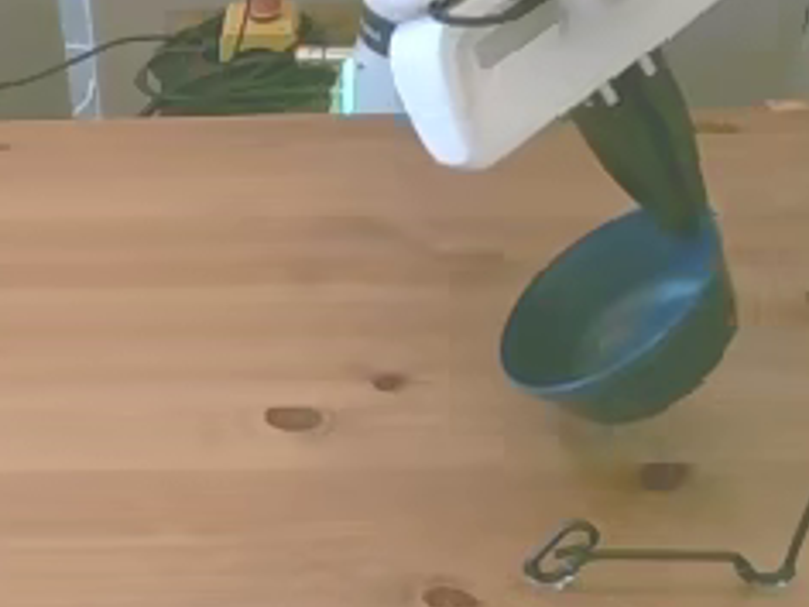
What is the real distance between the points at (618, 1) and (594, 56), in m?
0.030
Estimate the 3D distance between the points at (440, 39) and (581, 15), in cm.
8.1
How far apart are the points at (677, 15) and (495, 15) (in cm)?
10.2
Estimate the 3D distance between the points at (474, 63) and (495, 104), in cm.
2.1
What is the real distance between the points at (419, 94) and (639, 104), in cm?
11.6
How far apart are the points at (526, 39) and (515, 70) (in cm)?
1.6
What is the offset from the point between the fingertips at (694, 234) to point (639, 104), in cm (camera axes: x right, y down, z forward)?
-3.6, -6.3, -2.6
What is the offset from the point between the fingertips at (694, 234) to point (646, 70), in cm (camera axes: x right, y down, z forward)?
-3.2, -8.0, -2.5
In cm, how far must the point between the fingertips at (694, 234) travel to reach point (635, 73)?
9.1
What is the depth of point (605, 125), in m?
0.650
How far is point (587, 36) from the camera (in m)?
0.635
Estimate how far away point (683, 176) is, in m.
0.665
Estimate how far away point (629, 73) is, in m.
0.652
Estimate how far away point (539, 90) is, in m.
0.626
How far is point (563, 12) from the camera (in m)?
0.633
